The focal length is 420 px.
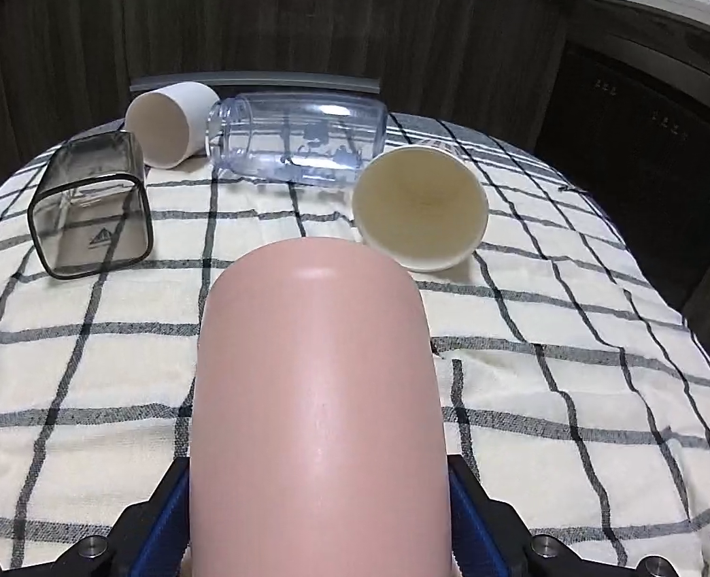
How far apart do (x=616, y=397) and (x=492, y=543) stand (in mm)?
162

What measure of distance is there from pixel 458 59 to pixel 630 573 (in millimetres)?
1012

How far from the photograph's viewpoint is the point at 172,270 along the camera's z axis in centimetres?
21.4

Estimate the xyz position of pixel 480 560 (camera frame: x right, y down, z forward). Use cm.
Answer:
(2.8, 5.5, 7.2)

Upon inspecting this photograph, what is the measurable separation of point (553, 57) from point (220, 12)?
0.76 m

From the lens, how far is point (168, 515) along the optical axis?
75 millimetres

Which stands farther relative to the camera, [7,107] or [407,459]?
[7,107]

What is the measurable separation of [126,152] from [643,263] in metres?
0.73

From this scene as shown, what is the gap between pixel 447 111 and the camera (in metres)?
0.94

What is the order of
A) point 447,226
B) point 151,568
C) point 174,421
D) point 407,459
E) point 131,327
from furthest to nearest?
point 447,226 > point 131,327 > point 174,421 > point 407,459 > point 151,568

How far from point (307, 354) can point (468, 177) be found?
0.504ft

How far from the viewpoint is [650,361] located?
21.2 cm

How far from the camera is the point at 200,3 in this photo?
726 millimetres

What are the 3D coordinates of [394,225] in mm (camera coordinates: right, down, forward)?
(23, -36, 236)

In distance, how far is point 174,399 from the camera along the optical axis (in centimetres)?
15.1

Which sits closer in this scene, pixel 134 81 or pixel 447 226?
pixel 447 226

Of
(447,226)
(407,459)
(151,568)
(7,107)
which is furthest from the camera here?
(7,107)

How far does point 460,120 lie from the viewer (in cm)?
95.9

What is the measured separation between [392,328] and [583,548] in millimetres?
121

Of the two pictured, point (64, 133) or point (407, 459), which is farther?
point (64, 133)

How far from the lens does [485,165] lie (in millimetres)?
399

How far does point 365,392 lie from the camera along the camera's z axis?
90 millimetres

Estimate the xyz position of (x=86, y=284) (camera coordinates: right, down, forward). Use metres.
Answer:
(-0.145, -0.007, 0.196)
